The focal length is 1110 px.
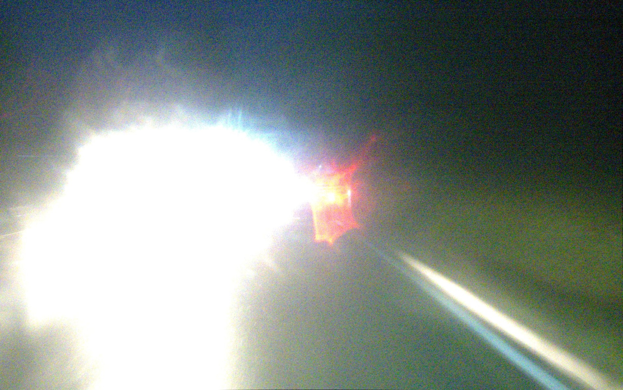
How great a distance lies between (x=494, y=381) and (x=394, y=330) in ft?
8.64

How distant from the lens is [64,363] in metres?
8.95

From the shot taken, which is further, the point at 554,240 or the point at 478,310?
the point at 554,240

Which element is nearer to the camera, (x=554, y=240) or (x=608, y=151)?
(x=554, y=240)

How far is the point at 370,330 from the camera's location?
11044mm

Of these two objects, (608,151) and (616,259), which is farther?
(608,151)

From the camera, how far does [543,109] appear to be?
31.7 metres

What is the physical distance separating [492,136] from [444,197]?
651cm

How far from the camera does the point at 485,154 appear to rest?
3959cm

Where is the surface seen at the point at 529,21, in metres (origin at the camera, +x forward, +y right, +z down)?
(32.45, 6.42, -4.92)

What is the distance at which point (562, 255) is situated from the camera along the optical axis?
1580 cm

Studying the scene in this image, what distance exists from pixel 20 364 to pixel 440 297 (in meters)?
6.90

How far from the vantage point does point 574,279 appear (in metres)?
14.2

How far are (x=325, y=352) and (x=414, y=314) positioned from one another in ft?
9.41

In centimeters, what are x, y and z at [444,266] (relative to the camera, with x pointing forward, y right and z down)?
(1740, 212, 117)

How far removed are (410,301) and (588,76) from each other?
1435 cm

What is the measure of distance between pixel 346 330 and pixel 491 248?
32.5ft

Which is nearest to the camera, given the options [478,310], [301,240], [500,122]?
[478,310]

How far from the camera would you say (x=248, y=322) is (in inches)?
460

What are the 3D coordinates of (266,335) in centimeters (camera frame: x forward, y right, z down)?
(1080, -42, 139)

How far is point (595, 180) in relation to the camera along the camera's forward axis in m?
21.1

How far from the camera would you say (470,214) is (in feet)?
82.9

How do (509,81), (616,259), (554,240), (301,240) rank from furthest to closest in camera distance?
(509,81)
(301,240)
(554,240)
(616,259)
